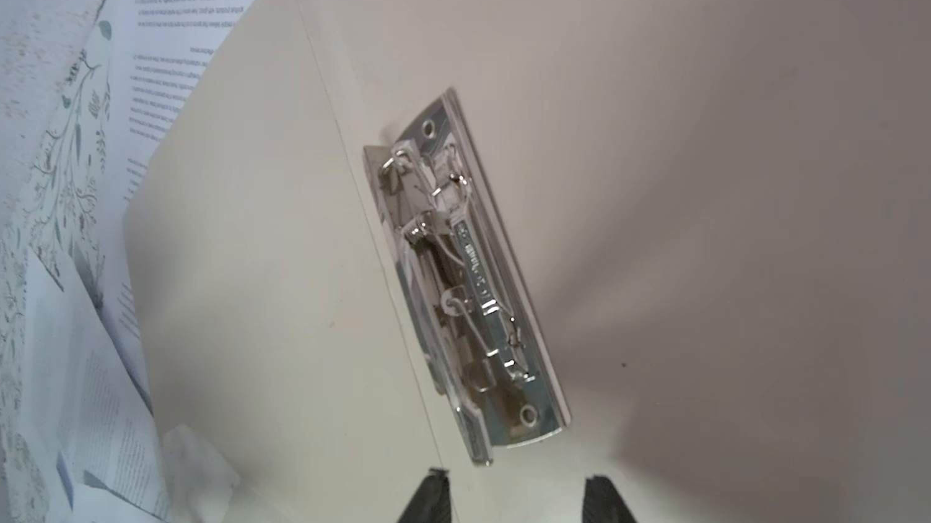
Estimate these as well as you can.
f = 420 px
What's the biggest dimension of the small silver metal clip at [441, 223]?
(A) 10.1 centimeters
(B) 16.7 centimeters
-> (A) 10.1 centimeters
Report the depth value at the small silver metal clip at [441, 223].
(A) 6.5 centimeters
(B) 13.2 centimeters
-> (B) 13.2 centimeters
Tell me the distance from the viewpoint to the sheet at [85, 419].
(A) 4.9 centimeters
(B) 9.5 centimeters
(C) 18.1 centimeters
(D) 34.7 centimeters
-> (D) 34.7 centimeters
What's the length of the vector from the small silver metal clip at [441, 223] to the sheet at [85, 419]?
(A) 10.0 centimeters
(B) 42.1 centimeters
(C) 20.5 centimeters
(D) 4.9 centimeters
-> (B) 42.1 centimeters
